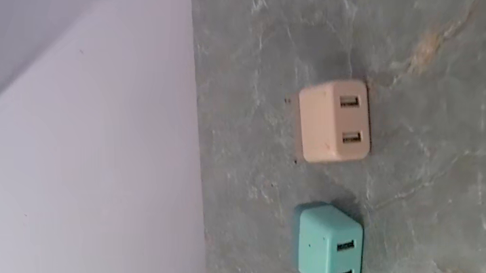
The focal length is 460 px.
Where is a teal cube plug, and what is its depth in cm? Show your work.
Pixel: (330, 235)
Opposite edges: (296, 249), (362, 249)
Span in the image = 362 − 296 = 66 px
Actual span ≈ 4.0 cm
Depth = focal length × actual span / span in the image = 460 × 4.0 / 66 = 27.9 cm
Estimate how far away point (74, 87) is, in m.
0.54
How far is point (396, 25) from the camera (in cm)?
21.9
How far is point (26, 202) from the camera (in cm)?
54.7
